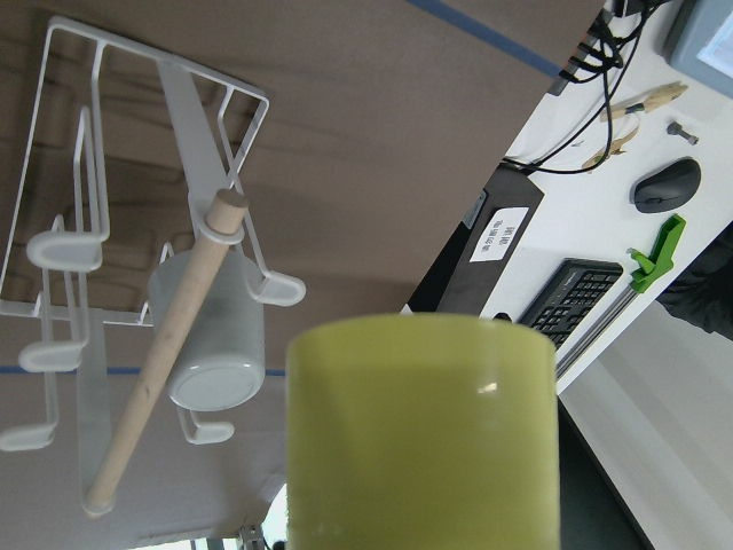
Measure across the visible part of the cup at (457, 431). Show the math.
Actual size ≈ 6.7 cm
Opposite edges: (288, 431), (557, 431)
Size in pixels = 557 − 288 = 269 px
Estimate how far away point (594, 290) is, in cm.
90.0
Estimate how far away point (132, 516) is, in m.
0.691
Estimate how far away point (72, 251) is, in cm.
21.6
